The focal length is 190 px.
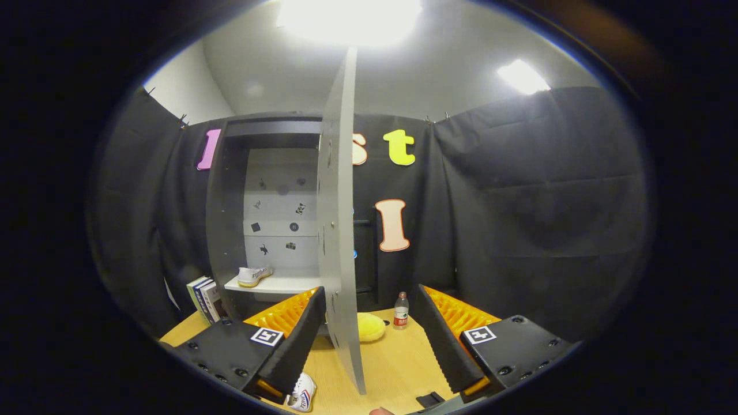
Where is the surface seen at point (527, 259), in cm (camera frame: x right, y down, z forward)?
(71.1, 23.9, 64.2)

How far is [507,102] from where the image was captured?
67.3 cm

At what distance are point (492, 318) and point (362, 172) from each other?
100.8 centimetres

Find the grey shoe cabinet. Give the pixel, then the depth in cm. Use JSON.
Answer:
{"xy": [230, 190], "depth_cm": 54.3}

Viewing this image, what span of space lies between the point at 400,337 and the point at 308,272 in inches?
18.86

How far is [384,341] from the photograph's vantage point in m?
0.582

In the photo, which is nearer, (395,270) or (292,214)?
(292,214)

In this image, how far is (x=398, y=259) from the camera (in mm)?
1012

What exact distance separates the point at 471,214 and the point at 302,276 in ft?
2.847

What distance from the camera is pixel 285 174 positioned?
76.0 centimetres

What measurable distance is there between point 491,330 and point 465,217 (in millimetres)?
972

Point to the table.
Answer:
(398, 363)

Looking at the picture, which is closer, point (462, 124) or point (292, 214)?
point (292, 214)

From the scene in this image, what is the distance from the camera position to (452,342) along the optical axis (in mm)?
64

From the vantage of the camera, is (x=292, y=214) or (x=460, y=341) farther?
(x=292, y=214)

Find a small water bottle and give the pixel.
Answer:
(400, 310)

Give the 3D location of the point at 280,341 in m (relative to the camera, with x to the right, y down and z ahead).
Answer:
(-0.044, 0.068, 0.060)

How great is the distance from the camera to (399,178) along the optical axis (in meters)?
1.060

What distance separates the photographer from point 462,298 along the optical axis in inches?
34.07

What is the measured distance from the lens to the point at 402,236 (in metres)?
1.022
